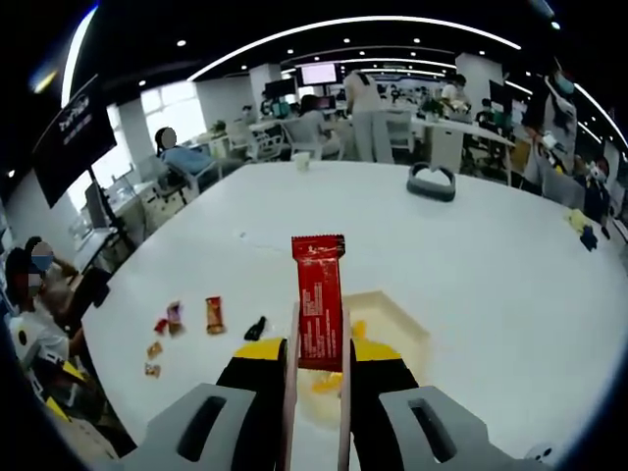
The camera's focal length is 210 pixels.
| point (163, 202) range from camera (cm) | 312 |
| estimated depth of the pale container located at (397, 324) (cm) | 29 |
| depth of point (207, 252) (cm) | 51 |
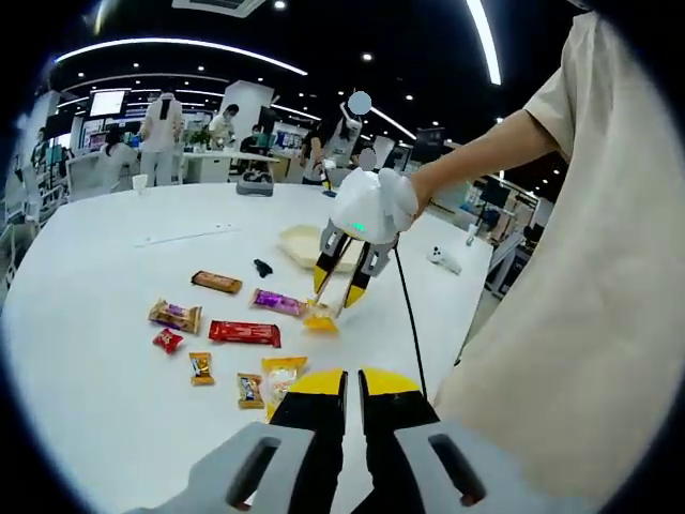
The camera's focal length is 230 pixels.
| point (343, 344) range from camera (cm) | 31 |
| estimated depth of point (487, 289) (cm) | 280 |
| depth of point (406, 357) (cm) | 32 |
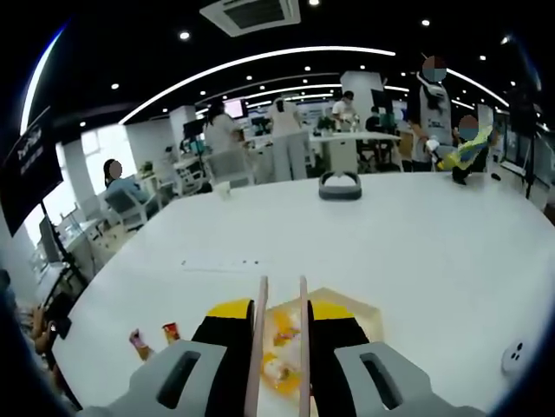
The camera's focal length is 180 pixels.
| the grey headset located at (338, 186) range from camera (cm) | 68 |
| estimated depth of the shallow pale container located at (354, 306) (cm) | 27 |
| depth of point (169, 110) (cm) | 463 |
